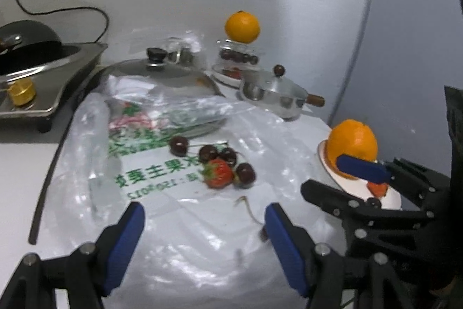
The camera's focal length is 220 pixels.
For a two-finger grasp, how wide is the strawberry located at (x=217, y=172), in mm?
33 mm wide.
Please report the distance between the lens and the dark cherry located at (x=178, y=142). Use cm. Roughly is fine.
Around 29 cm.
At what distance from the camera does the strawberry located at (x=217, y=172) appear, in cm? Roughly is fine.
Approximately 24 cm.
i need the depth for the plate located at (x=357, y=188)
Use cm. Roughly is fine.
Its depth is about 29 cm.
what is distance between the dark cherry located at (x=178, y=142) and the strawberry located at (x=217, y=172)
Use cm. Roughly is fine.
Close to 8 cm.
